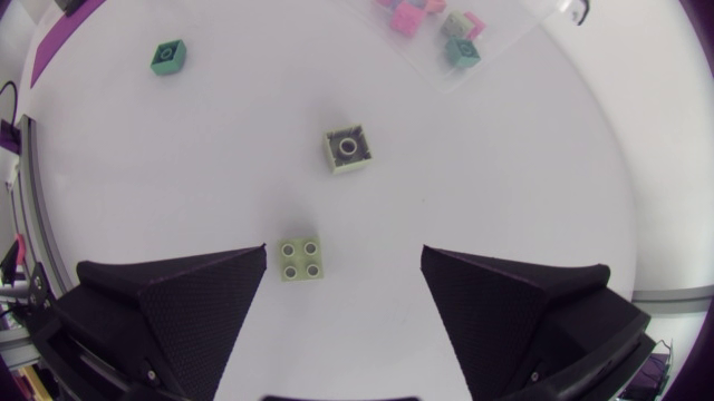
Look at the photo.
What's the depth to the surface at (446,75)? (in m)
0.245 meters
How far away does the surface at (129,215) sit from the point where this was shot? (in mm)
173 millimeters
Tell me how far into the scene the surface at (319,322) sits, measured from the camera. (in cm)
18.5 centimeters
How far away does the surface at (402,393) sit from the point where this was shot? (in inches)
7.1 inches
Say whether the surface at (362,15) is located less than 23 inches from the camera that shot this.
Yes
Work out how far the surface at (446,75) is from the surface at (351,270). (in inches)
8.8 inches
